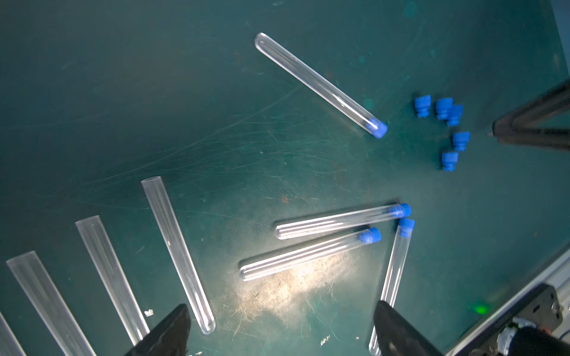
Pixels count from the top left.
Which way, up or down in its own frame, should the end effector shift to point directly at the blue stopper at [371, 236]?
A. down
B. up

A.

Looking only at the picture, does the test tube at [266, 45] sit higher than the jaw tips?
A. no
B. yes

B.

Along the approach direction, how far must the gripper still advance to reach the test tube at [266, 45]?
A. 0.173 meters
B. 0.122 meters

A.

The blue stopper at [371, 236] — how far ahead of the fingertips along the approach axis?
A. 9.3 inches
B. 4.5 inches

B.

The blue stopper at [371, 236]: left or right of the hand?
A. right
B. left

A.

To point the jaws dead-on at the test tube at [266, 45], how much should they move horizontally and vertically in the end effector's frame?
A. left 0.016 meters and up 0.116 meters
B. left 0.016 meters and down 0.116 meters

A.

